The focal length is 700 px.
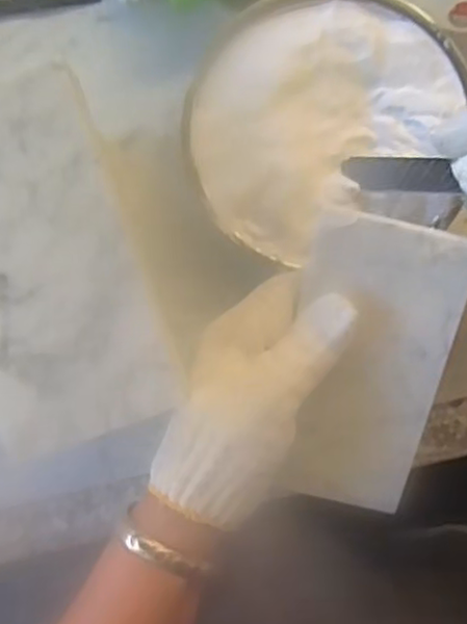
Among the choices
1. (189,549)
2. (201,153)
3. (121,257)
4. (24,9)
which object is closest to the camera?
(121,257)

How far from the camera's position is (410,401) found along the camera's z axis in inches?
13.87

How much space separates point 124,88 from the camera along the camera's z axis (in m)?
0.41

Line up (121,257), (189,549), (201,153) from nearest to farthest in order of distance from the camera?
1. (121,257)
2. (189,549)
3. (201,153)

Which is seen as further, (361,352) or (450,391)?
(450,391)

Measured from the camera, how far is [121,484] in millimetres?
409

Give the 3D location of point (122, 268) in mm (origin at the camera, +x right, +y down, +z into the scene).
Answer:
(-46, -18, 288)

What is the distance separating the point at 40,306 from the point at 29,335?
0.01 meters

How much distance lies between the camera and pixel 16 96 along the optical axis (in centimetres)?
29.1

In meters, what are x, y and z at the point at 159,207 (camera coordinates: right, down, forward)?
(-0.042, -0.060, 0.401)

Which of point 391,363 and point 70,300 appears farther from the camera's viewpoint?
point 391,363

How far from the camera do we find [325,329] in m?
0.32

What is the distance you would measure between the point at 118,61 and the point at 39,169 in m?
0.14

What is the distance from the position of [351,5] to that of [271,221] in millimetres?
119

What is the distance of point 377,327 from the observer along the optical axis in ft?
1.12

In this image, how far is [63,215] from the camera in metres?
0.29

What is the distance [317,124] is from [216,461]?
0.570 feet

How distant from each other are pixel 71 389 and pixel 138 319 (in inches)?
1.58

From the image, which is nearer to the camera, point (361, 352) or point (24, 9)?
point (361, 352)

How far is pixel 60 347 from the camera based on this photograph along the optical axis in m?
0.29

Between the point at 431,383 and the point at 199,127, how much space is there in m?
0.17

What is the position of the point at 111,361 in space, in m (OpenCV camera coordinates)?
(-0.050, 0.020, 0.288)

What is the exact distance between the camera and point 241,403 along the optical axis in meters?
0.32
